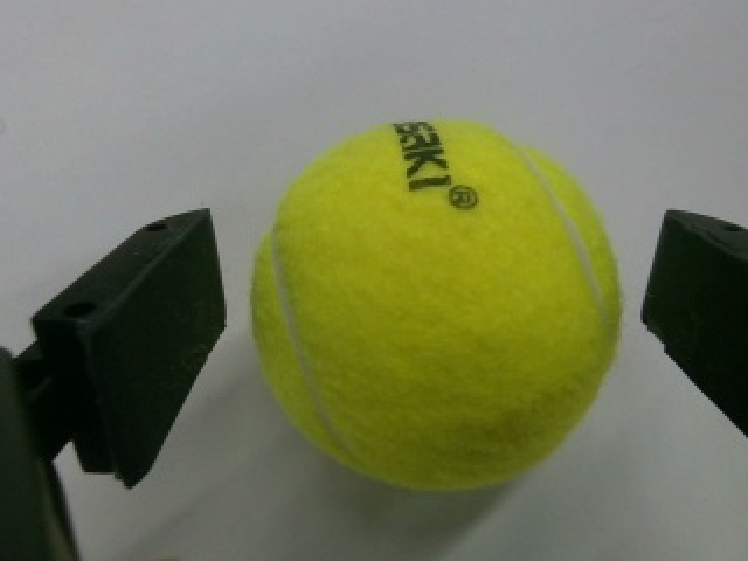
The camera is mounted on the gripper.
| sensor-to-yellow-green tennis ball distance | 64 mm |
| grip width for the yellow-green tennis ball | 55 mm |
